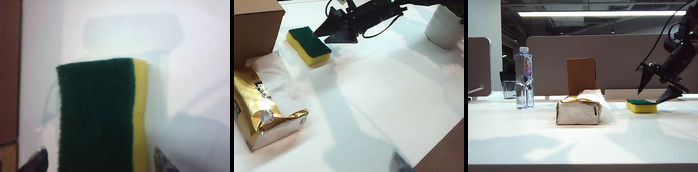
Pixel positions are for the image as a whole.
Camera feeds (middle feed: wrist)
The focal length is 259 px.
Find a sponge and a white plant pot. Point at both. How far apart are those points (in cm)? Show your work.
Sponge: pixel (309, 46), depth ~ 63.1 cm
White plant pot: pixel (445, 26), depth ~ 89.8 cm
Difference across the image ~ 46.6 cm
Depth difference = 89.8 - 63.1 = 26.7 cm
Total distance = sqrt(difference across the image**2 + depth difference**2) = sqrt(46.6**2 + 26.7**2) = 53.7 cm
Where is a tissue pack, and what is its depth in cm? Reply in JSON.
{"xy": [262, 109], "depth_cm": 41.5}
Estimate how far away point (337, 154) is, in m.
0.48
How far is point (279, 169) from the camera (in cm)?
42.1
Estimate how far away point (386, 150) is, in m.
0.53
